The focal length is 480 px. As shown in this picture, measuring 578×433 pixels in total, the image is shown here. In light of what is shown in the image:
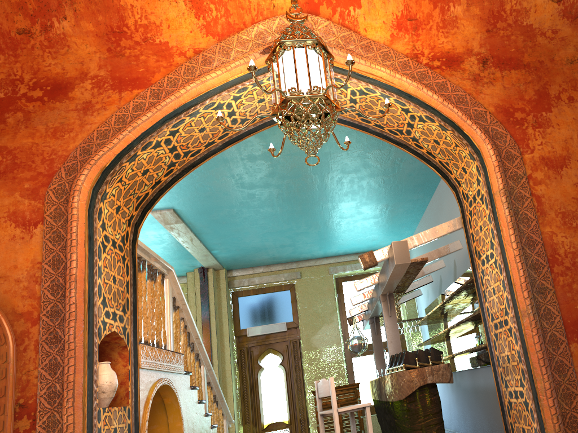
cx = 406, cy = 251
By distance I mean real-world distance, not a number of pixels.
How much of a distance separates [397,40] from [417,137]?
1.05m

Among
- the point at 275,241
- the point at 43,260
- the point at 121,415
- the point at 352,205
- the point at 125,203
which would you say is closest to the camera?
the point at 43,260

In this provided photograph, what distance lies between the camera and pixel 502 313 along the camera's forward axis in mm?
4768

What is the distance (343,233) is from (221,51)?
20.3ft

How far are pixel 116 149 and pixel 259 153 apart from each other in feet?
8.14

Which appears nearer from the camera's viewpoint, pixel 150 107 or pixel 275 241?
pixel 150 107

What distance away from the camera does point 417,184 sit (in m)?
8.60

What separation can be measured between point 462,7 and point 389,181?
12.0 feet

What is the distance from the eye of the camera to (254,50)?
4.54 meters

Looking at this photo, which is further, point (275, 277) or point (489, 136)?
point (275, 277)

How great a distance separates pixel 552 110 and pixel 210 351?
8.84m

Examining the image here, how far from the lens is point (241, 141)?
6199 mm

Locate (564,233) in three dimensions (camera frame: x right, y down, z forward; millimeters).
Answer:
(1511, -164, 4570)

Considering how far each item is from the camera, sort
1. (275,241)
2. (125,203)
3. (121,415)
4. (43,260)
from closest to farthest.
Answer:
(43,260)
(121,415)
(125,203)
(275,241)

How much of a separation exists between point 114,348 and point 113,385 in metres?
0.52

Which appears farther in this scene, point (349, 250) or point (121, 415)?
point (349, 250)

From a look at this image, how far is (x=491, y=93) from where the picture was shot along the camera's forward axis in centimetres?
491

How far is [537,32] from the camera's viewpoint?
16.9 feet

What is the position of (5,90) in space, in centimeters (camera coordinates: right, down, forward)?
(-351, -140, 420)

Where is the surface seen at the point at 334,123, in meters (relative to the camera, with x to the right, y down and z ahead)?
(-0.53, -0.94, 3.53)

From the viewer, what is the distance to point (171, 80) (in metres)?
4.43

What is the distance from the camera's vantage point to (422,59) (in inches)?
193

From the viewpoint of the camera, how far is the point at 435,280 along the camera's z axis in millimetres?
9852
